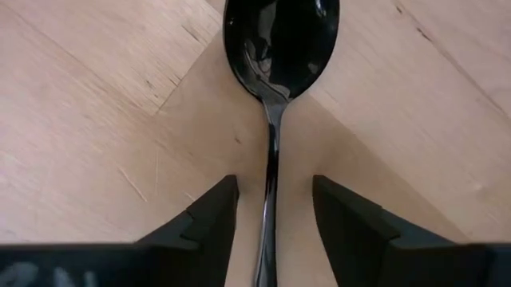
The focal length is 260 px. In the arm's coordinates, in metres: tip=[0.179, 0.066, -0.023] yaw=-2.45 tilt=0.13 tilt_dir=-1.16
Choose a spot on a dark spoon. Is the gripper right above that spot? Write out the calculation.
Dark spoon: at (279, 31)
Where the gripper would land: (280, 188)
Gap right in the image ≈ -0.002 m
Gap up in the image ≈ 0.060 m
Image right, in the arm's axes = (cos(yaw), sin(yaw)) = (cos(-2.45), sin(-2.45)) = (-0.770, -0.638)
Image up, in the arm's axes = (-sin(yaw), cos(yaw)) = (0.638, -0.770)
Move = gap right · image right + gap up · image up = -0.002 · (-0.770, -0.638) + 0.060 · (0.638, -0.770) = (0.040, -0.045) m
Goal = tip + move = (0.179, 0.066) + (0.040, -0.045) = (0.219, 0.021) m
Length of the move = √(0.040² + (-0.045)²) = 0.060 m
Lined up (within 0.02 m)? 0.060 ≥ 0.02, so no
